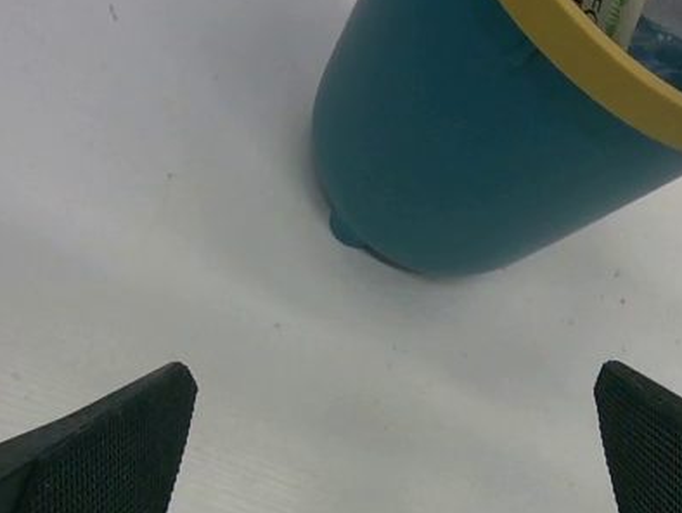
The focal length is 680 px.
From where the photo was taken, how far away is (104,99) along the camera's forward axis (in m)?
0.479

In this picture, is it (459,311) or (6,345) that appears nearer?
(6,345)

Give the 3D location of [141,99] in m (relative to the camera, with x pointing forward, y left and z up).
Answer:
(0.488, 0.135, 0.107)

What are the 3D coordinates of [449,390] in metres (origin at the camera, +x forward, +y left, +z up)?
(0.486, -0.080, -0.099)

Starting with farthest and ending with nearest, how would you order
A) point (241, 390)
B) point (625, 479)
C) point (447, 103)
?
1. point (241, 390)
2. point (447, 103)
3. point (625, 479)

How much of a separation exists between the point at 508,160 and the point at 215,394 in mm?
229

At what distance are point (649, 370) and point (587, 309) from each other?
3.17 inches

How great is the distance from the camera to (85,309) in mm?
420

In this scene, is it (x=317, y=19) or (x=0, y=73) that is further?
(x=317, y=19)

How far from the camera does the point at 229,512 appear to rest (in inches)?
15.82

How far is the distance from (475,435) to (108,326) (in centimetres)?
25.9

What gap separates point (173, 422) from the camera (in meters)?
0.154

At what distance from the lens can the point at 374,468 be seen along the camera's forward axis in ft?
1.456

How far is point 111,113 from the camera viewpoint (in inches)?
18.79

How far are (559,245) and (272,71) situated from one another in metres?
0.281

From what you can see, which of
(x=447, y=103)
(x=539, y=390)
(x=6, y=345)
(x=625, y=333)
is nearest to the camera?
(x=447, y=103)

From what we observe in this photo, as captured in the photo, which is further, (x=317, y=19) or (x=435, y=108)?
(x=317, y=19)

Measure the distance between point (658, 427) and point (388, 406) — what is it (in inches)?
14.85

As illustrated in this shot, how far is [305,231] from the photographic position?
19.49 inches

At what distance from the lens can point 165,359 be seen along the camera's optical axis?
42.5 cm

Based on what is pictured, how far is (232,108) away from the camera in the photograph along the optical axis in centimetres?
51.3

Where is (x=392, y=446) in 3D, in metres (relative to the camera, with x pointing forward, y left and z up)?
(0.454, -0.035, -0.130)

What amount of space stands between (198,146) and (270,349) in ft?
0.499
